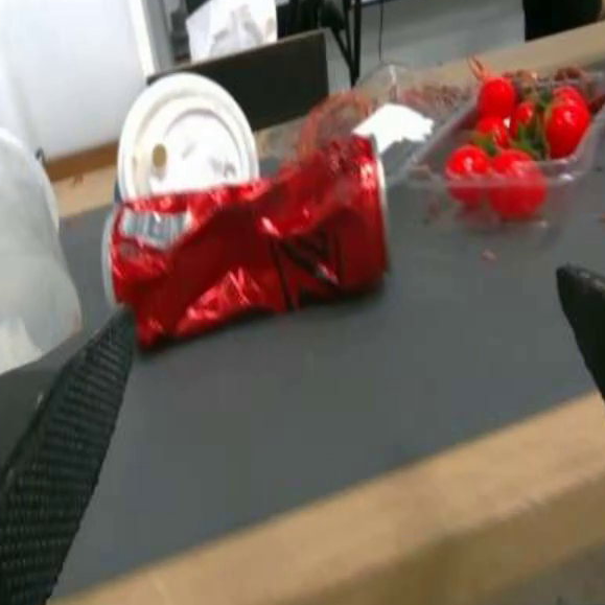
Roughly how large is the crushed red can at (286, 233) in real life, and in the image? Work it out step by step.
Real span ≈ 12.6 cm
Edges: (111, 284), (385, 205)
Apparent span = √((385 − 111)² + (284 − 205)²) = 285 px
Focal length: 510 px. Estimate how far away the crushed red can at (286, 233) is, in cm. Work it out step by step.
Depth = focal length × real span ÷ apparent span = 510 × 12.6 ÷ 285 = 22.5 cm
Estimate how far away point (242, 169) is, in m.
0.324
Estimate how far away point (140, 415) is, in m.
0.215
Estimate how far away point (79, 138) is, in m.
0.687
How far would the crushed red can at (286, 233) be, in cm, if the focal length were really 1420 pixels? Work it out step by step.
Depth = focal length × real span ÷ apparent span = 1420 × 12.6 ÷ 285 = 62.8 cm
